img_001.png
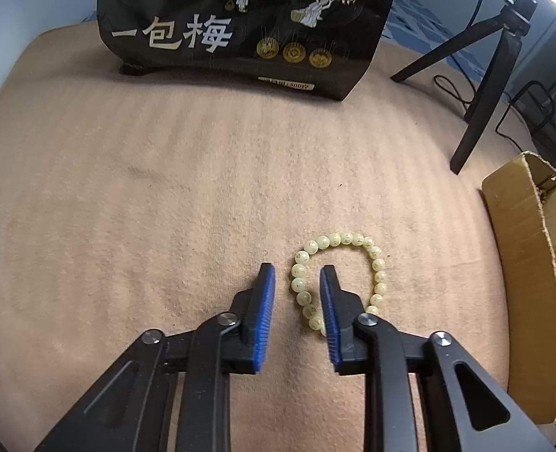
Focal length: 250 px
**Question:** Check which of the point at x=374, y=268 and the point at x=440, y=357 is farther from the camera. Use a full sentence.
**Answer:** Ranking the point at x=374, y=268 and the point at x=440, y=357 by depth, the farther comes out as the point at x=374, y=268.

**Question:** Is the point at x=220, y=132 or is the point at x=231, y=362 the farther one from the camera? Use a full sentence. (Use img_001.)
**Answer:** Ranking the point at x=220, y=132 and the point at x=231, y=362 by depth, the farther comes out as the point at x=220, y=132.

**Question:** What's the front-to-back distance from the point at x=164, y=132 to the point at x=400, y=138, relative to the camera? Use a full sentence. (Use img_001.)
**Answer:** The distance from the camera to the point at x=400, y=138 exceeds that to the point at x=164, y=132 by 3.7cm.

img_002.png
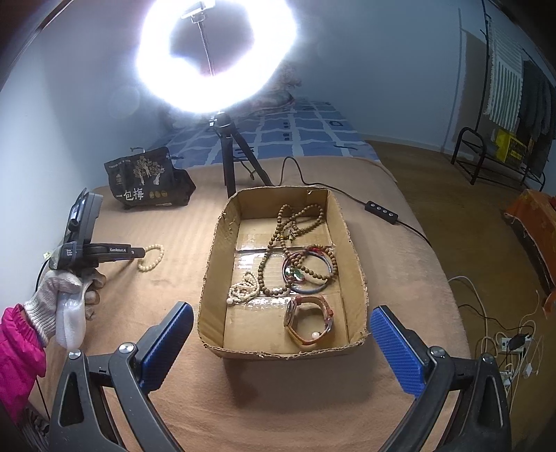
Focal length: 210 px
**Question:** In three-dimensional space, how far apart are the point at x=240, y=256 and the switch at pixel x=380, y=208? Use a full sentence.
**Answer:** Taking depth into account, the point at x=240, y=256 and the switch at pixel x=380, y=208 are 27.7cm apart.

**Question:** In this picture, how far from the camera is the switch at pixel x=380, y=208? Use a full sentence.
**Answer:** The camera sees the switch at pixel x=380, y=208 at a depth of 38.3cm.

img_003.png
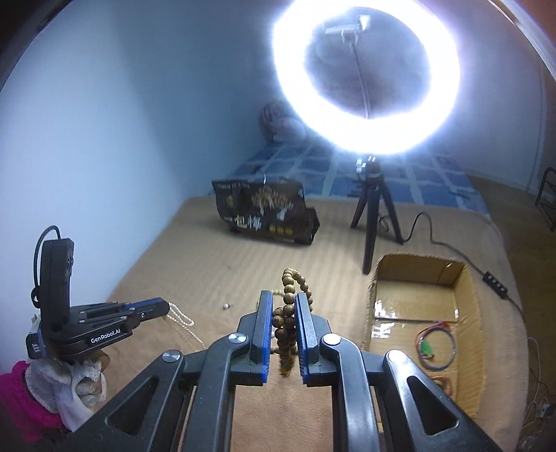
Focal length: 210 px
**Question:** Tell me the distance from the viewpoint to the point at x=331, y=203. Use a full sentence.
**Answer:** The distance between the lens and the point at x=331, y=203 is 55.5cm.

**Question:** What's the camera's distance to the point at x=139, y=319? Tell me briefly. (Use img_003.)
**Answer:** The point at x=139, y=319 lies at roughly 17.6cm from the camera.

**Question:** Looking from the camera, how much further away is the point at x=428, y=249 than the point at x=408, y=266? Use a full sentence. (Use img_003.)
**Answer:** With the point at x=408, y=266 set to zero depth, the point at x=428, y=249 sits at 6.4cm.

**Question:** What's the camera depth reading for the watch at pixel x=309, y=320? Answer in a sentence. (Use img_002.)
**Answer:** The camera's distance to the watch at pixel x=309, y=320 comes out to 25.3cm.

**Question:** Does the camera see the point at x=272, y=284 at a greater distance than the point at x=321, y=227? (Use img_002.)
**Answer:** no

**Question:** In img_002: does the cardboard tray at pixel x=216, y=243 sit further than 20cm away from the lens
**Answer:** yes

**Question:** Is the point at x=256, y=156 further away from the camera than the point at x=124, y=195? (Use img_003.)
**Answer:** yes

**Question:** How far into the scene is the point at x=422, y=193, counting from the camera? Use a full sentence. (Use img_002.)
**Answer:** The photo places the point at x=422, y=193 at a depth of 102.2cm.

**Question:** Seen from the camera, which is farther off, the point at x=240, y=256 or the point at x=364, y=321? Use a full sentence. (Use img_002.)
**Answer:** Of the point at x=240, y=256 and the point at x=364, y=321, the one with the larger depth is the point at x=240, y=256.

